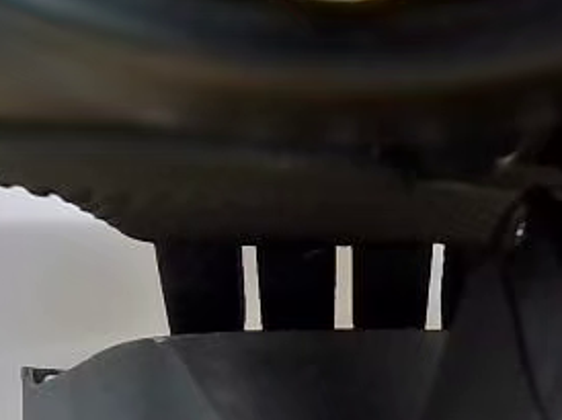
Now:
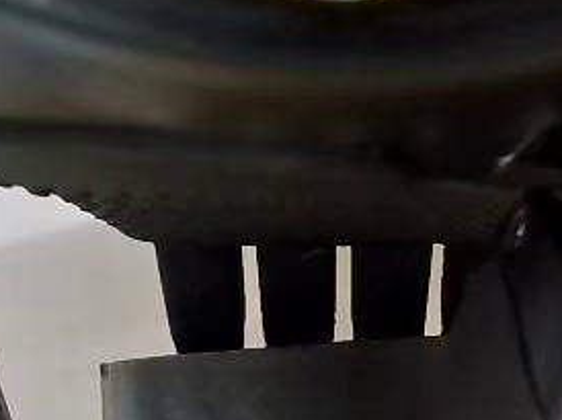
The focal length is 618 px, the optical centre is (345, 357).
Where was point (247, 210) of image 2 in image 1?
on the gripper
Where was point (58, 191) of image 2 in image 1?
on the gripper
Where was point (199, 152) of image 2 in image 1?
on the gripper
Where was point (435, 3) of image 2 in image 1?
on the gripper
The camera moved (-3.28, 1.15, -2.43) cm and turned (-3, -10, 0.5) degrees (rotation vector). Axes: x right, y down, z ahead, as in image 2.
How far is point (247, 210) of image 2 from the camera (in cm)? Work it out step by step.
Match in image 1: it moves with the camera, so can't triangulate
Depth ≈ 7.2 cm
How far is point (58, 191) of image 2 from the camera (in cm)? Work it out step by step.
Match in image 1: it moves with the camera, so can't triangulate
Depth ≈ 6.7 cm
